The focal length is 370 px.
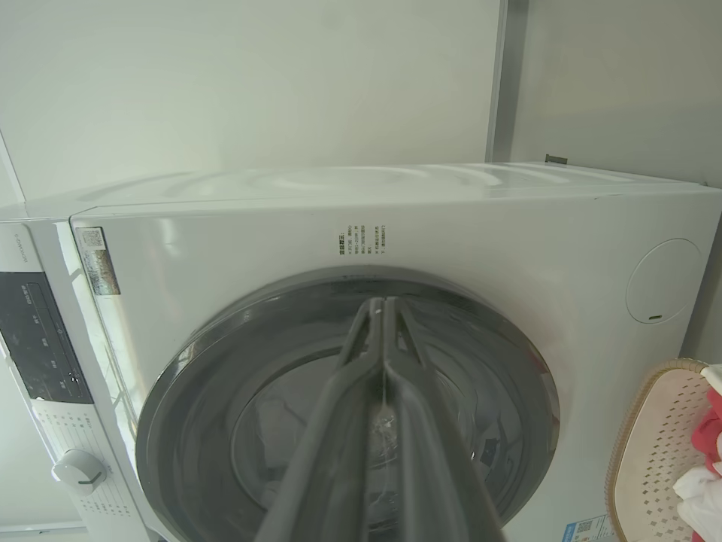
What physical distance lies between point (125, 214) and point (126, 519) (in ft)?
1.436

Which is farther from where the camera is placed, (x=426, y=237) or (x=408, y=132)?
(x=408, y=132)

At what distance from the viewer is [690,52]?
0.471 meters

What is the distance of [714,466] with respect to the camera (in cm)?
34.5

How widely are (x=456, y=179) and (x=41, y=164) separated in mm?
1014

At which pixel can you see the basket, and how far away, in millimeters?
(659,443), 398 millimeters

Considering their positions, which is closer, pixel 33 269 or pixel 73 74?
pixel 33 269

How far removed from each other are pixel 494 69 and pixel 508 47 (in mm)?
67

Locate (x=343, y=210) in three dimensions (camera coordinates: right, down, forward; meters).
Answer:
(-0.017, -0.060, 0.384)

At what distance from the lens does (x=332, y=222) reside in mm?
386

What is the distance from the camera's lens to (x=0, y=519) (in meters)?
1.311

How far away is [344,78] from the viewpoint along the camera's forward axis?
936 mm

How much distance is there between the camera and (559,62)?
790 millimetres

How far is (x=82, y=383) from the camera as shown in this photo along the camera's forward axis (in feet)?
1.493

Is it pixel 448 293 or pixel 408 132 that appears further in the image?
pixel 408 132

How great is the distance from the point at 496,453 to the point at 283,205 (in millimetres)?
400

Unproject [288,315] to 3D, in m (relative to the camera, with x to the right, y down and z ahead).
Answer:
(-0.073, 0.045, 0.385)

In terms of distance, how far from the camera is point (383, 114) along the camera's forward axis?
0.967 meters
